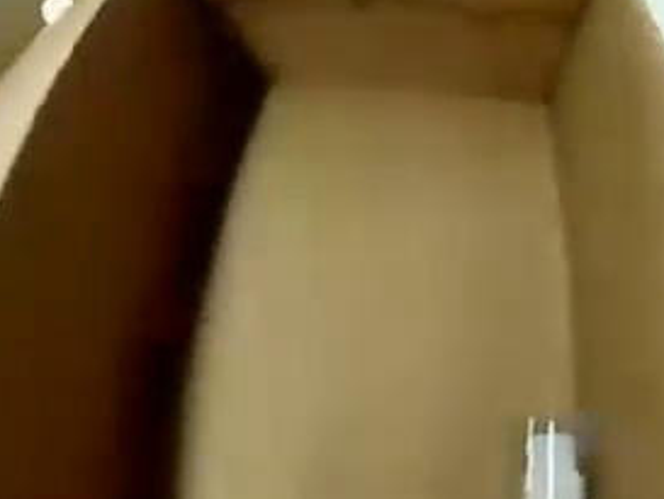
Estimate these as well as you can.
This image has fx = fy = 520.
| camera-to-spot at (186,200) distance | 0.183 m. |
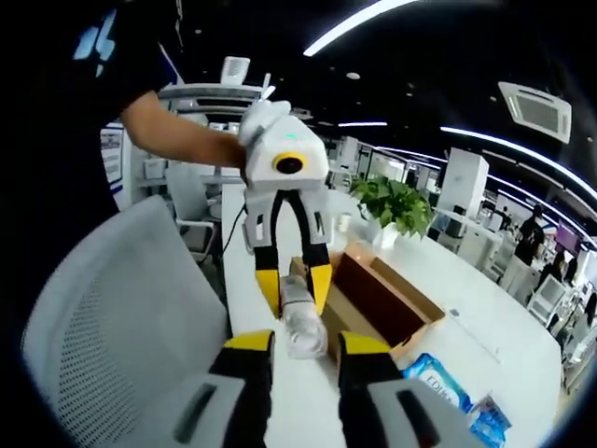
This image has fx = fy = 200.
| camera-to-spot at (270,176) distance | 0.168 m. |
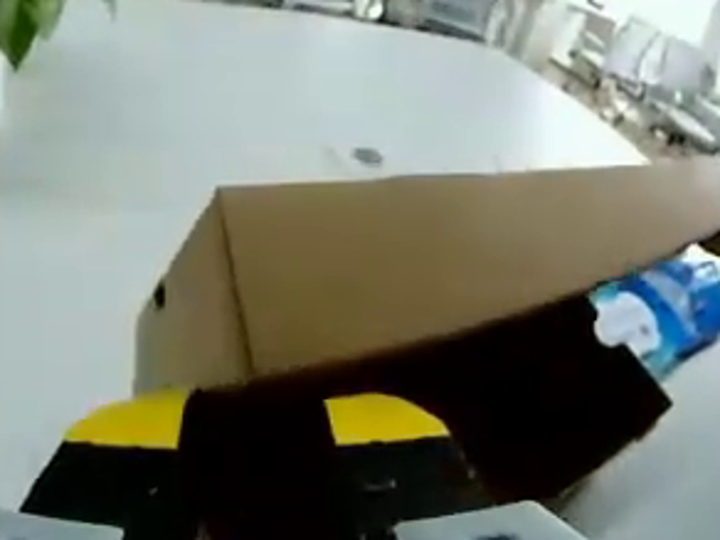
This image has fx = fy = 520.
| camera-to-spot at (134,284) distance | 0.357 m. |
